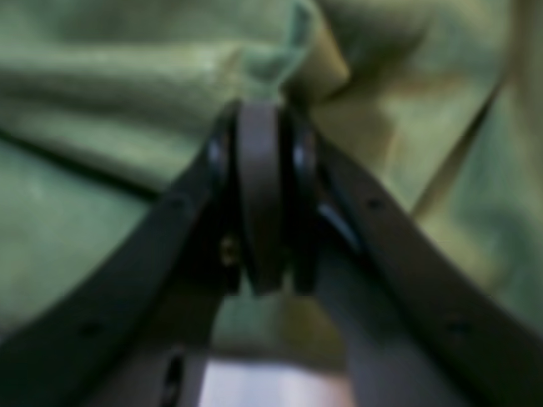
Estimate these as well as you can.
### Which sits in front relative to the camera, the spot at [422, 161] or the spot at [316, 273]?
spot at [316, 273]

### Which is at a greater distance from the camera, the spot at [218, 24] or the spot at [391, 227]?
spot at [218, 24]

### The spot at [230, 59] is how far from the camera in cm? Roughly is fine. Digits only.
12

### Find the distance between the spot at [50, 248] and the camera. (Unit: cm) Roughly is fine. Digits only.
12

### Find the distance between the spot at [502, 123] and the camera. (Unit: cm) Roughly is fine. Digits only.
12

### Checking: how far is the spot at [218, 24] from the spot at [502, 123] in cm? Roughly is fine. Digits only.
8

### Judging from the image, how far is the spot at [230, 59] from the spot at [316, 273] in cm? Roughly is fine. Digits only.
6

